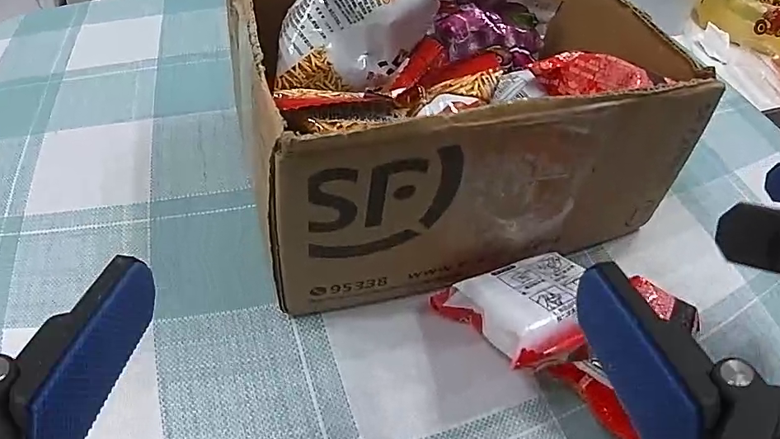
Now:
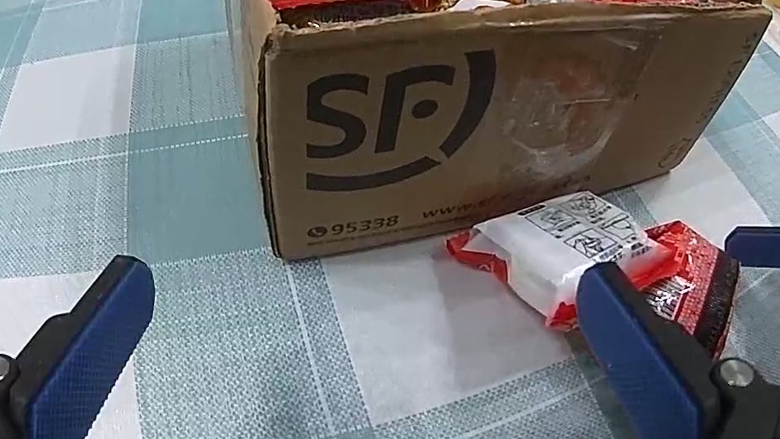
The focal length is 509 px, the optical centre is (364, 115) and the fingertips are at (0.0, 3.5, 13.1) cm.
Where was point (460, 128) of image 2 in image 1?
[436, 205]
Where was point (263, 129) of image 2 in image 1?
[273, 211]
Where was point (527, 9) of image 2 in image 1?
[488, 110]
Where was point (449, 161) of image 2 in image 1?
[429, 232]
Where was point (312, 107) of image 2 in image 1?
[312, 193]
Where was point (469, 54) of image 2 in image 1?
[440, 149]
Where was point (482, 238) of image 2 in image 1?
[460, 295]
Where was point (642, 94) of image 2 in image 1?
[600, 168]
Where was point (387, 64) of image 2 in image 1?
[372, 159]
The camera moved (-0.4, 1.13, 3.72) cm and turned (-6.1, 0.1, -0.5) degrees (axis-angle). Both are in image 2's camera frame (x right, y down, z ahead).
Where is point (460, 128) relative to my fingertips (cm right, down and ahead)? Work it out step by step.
Match in image 1: (436, 205)
Lens distortion: small
Corrected for the turn = (436, 205) rotated by (6.1, -0.1, 0.5) degrees = (434, 151)
Shift in x = 434 - 460 = -26 px
Pixels from centre = 434 - 364 = 70 px
Depth = (focal length * move right - pixels from centre * move ahead) / shift = (509 * (-0.4) - 70 * 3.72) / (-26) = (-203.6 - 260.4) / (-26) = -464 / (-26) = 17.8 cm
Right of the camera = (x - centre x) * depth / focal length = (460 - 364) * 17.8 / 509 = 3.4 cm
Down from the camera = (y - centre y) * depth / focal length = (128 - 115) * 17.8 / 509 = 0.5 cm
From the fingertips = (right, down, depth) - fingertips = (3.4, 0.5, 17.8) - (0.0, 3.5, 13.1) = (3.4, -3.0, 4.7) cm
Between the fingers? no
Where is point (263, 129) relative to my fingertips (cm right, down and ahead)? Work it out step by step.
Match in image 1: (273, 211)
Lens distortion: too large to triangulate
Depth by eye ~ 15.9 cm
Right of the camera = (x - centre x) * depth / focal length = (263 - 364) * 15.9 / 509 = -3.2 cm
Down from the camera = (y - centre y) * depth / focal length = (129 - 115) * 15.9 / 509 = 0.4 cm
From the fingertips = (right, down, depth) - fingertips = (-3.2, 0.4, 15.9) - (0.0, 3.5, 13.1) = (-3.2, -3.1, 2.8) cm
Between the fingers? no
